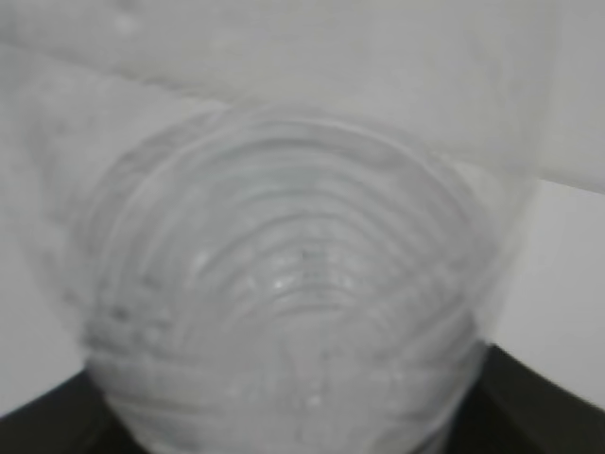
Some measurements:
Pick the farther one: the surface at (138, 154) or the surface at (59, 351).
the surface at (138, 154)

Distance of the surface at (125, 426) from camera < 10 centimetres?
yes

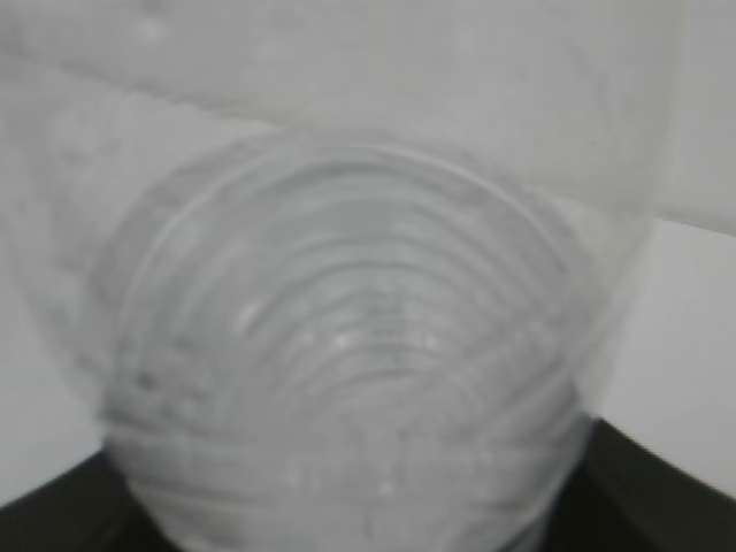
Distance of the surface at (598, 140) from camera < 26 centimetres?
no

